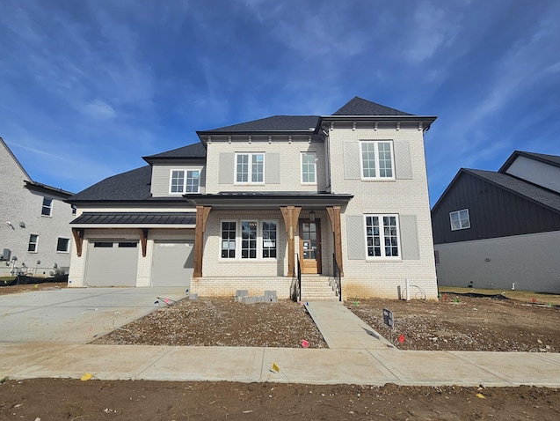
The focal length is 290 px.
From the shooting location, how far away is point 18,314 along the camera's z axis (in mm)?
7655

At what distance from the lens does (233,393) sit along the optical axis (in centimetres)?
349

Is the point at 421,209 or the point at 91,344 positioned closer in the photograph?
the point at 91,344

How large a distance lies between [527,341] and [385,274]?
5281 mm

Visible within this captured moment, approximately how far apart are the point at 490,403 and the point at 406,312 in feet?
17.6

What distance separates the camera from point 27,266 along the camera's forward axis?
61.5 ft

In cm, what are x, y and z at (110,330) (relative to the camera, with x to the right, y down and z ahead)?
(-365, 258, 621)

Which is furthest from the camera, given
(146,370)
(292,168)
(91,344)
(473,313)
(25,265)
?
(25,265)

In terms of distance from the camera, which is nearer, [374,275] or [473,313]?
[473,313]

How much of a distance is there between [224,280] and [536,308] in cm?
1063

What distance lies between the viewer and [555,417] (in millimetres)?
3070

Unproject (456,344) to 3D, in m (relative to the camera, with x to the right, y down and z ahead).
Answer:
(3.42, 2.59, 5.58)

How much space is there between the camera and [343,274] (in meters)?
10.8

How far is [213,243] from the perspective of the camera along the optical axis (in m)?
12.2

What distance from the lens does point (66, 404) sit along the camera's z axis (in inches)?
125

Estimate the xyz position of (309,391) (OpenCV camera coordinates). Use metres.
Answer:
(0.37, 2.23, 3.57)

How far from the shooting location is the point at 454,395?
3.57 meters

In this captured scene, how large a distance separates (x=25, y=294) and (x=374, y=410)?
13673 mm

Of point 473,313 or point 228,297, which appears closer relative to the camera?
point 473,313

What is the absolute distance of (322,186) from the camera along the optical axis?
1291 centimetres

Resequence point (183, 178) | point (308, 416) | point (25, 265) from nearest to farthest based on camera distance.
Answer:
point (308, 416), point (183, 178), point (25, 265)

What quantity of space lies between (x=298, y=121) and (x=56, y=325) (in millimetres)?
12557

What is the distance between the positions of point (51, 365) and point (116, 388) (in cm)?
155
